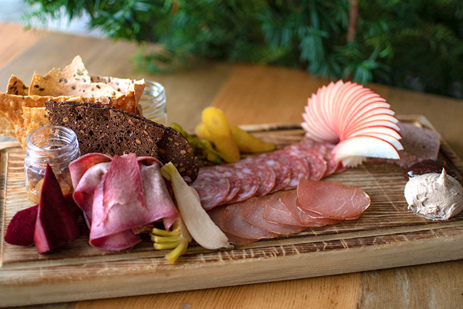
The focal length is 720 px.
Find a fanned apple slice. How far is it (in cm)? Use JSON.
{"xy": [352, 122], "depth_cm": 61.5}
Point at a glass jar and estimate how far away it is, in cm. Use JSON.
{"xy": [52, 154], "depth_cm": 52.3}
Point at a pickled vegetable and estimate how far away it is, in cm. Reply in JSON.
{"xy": [194, 212], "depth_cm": 52.1}
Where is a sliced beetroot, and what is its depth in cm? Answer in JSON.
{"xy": [55, 216], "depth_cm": 50.7}
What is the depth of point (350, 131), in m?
0.615
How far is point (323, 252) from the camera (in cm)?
51.9
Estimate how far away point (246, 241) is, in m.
0.523
